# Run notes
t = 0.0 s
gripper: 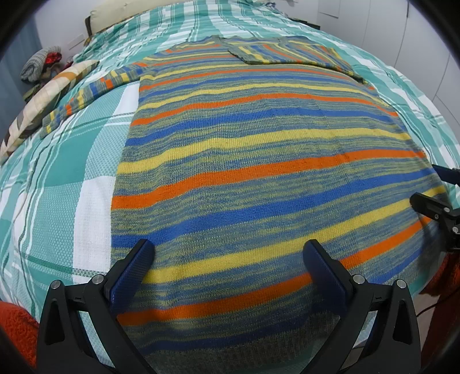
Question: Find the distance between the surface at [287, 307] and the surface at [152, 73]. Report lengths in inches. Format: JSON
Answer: {"value_in": 11.7}

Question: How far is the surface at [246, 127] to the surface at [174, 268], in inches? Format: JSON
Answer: {"value_in": 4.4}

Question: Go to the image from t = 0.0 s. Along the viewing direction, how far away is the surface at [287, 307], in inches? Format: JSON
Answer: {"value_in": 3.0}

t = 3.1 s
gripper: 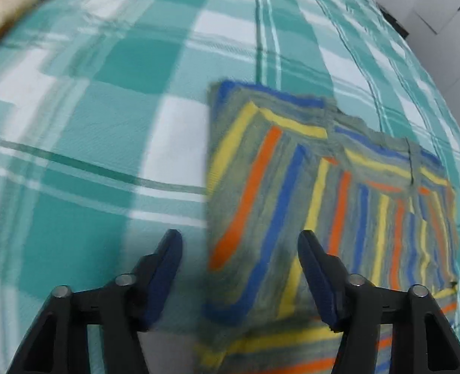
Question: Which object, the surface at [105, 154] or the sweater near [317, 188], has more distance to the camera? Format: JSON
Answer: {"value": "sweater near [317, 188]"}

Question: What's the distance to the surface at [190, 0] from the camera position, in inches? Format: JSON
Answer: {"value_in": 9.4}

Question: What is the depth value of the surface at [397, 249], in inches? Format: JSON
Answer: {"value_in": 6.6}

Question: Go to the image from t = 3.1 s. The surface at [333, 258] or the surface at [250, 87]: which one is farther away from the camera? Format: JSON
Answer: {"value": "surface at [250, 87]"}

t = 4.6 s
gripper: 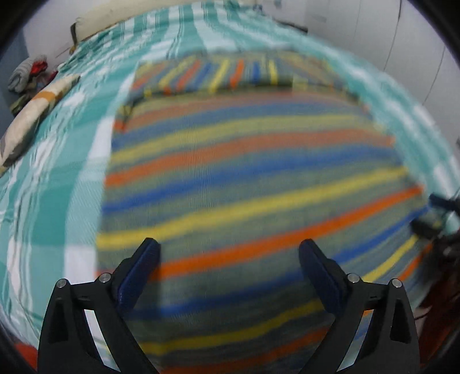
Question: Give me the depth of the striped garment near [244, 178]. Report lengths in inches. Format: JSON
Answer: {"value_in": 5.2}

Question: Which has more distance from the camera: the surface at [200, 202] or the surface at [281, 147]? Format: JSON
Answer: {"value": "surface at [281, 147]"}

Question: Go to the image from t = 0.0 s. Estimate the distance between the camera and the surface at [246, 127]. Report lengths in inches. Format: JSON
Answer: {"value_in": 5.2}

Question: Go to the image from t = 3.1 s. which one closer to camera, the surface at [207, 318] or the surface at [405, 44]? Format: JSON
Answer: {"value": "surface at [207, 318]"}

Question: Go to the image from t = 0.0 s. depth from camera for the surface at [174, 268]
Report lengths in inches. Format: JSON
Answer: {"value_in": 3.4}

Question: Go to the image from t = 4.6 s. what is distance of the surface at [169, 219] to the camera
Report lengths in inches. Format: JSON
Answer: {"value_in": 4.6}

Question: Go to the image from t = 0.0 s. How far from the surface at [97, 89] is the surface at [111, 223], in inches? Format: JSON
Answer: {"value_in": 9.6}

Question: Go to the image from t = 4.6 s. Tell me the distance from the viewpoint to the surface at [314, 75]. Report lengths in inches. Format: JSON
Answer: {"value_in": 9.2}

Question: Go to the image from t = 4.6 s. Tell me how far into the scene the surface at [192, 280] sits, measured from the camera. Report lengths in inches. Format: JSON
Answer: {"value_in": 3.8}

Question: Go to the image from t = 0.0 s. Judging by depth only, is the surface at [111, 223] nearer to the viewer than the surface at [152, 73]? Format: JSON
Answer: {"value": true}

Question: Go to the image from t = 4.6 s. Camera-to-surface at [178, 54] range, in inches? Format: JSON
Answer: {"value_in": 11.8}

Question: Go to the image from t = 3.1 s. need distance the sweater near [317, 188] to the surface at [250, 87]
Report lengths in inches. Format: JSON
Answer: {"value_in": 4.0}

